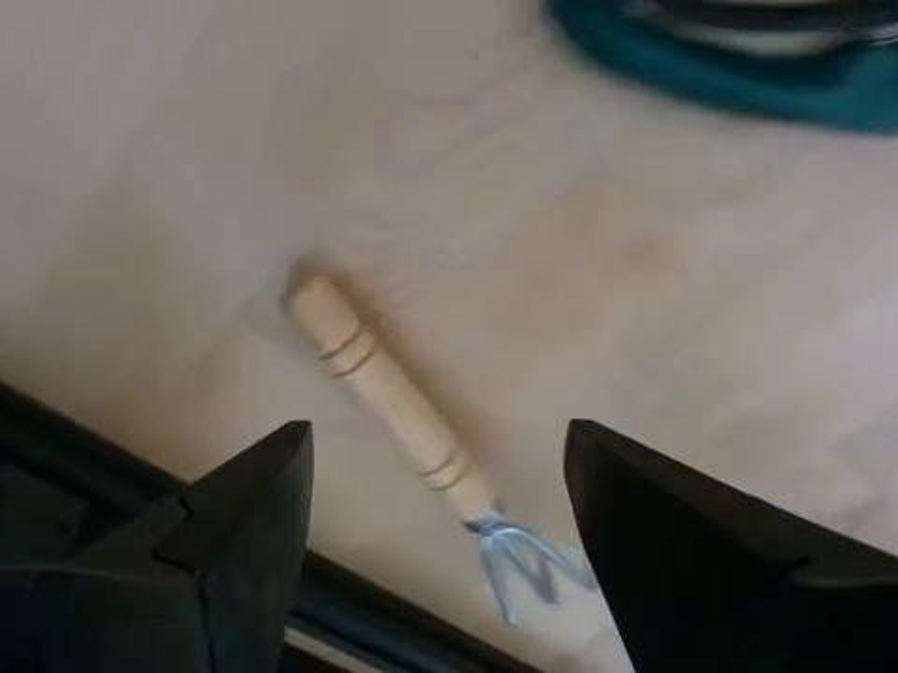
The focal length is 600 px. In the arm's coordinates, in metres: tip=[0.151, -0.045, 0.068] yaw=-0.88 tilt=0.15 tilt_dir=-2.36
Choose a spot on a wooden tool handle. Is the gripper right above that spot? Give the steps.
Wooden tool handle: pixel (360, 363)
Going straight down, the gripper lands at: (409, 272)
Offset right in the image ≈ -0.015 m
Offset up in the image ≈ -0.029 m
Image right, in the arm's axes = (cos(yaw), sin(yaw)) = (cos(-0.88), sin(-0.88)) = (0.637, -0.771)
Image up, in the arm's axes = (-sin(yaw), cos(yaw)) = (0.771, 0.637)
Move = offset right * image right + offset up * image up = -0.015 * (0.637, -0.771) + (-0.029) * (0.771, 0.637) = (-0.032, -0.007) m
New position = tip + move = (0.151, -0.045) + (-0.032, -0.007) = (0.119, -0.052) m
Length of the move = sqrt((-0.032)^2 + (-0.007)^2) = 0.033 m
Lined up (within 0.02 m)? 0.033 >= 0.02, so no
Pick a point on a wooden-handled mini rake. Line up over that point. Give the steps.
Wooden-handled mini rake: pixel (517, 550)
Going straight down, the gripper lands at: (409, 272)
Offset right in the image ≈ 0.047 m
Offset up in the image ≈ -0.122 m
Image right, in the arm's axes = (cos(yaw), sin(yaw)) = (cos(-0.88), sin(-0.88)) = (0.637, -0.771)
Image up, in the arm's axes = (-sin(yaw), cos(yaw)) = (0.771, 0.637)
Move = offset right * image right + offset up * image up = 0.047 * (0.637, -0.771) + (-0.122) * (0.771, 0.637) = (-0.064, -0.114) m
New position = tip + move = (0.151, -0.045) + (-0.064, -0.114) = (0.087, -0.159) m
Length of the move = sqrt((-0.064)^2 + (-0.114)^2) = 0.131 m
Lined up before moving (within 0.02 m)? 0.131 >= 0.02, so no
